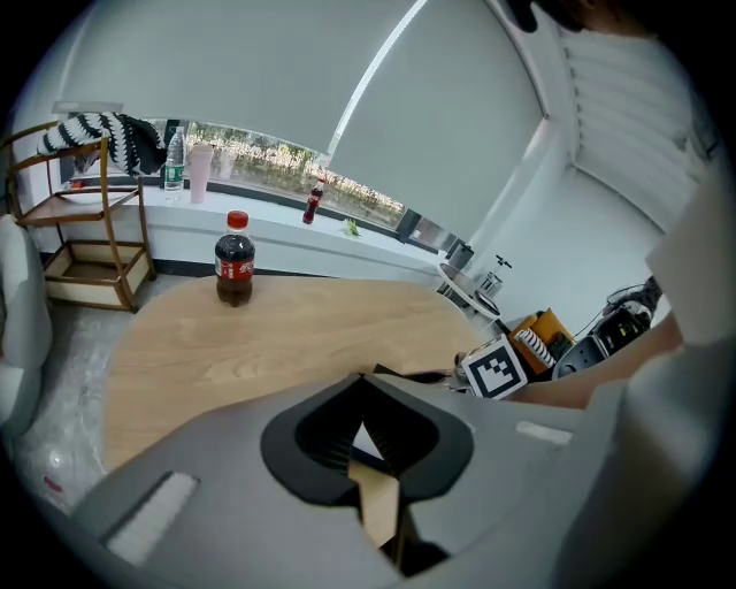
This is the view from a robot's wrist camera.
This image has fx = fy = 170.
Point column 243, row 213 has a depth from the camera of 20.3 centimetres.
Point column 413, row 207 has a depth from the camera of 121.9 centimetres.
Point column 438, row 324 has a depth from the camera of 54.0 centimetres.
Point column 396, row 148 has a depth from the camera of 87.2 centimetres.
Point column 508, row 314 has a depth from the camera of 221.1 centimetres.
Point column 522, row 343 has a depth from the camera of 154.7 centimetres.
